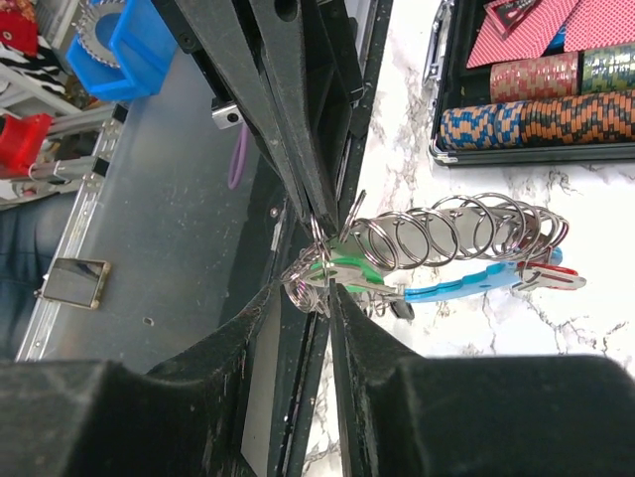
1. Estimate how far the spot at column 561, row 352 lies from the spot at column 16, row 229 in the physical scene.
About 109.5 centimetres.
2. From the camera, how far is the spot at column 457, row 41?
Close to 39.5 centimetres.
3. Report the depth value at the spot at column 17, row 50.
The camera is 155.8 centimetres from the spot at column 17, row 50.
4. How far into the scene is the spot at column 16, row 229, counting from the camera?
Its depth is about 90.7 centimetres.
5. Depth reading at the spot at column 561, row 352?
The camera is 30.1 centimetres from the spot at column 561, row 352.
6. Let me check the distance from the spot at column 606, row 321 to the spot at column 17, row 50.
It's about 209.0 centimetres.
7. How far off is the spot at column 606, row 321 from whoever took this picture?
Maybe 29.3 centimetres.
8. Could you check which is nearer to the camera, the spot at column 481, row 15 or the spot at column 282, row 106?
Closer: the spot at column 282, row 106
